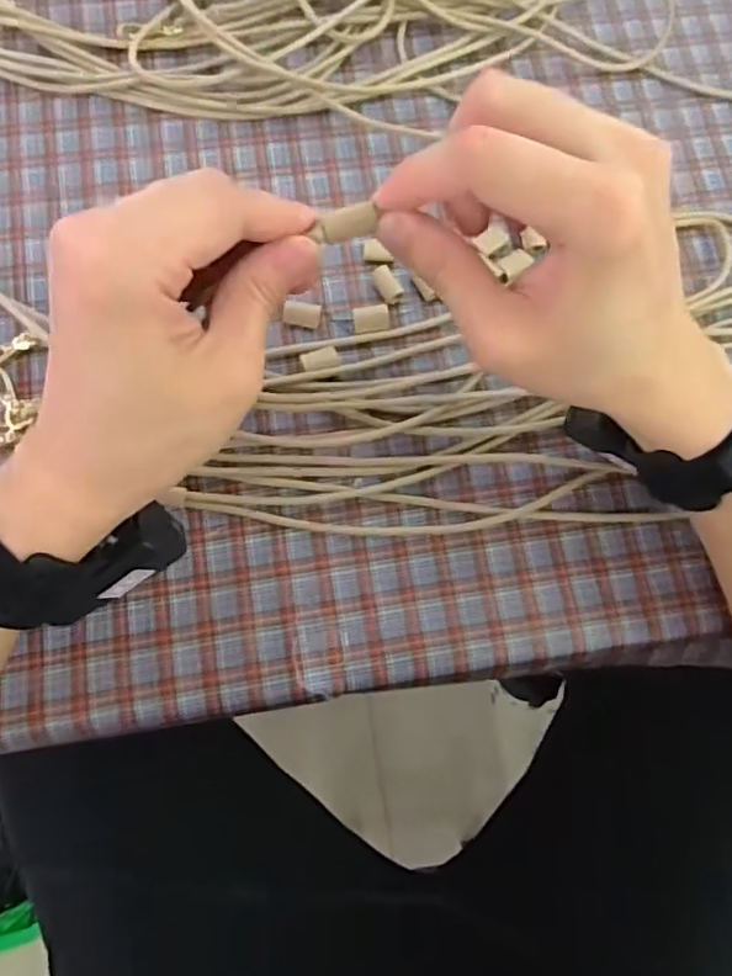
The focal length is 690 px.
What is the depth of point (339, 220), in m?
0.250
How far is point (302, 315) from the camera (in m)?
0.381
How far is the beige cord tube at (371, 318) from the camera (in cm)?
38.7
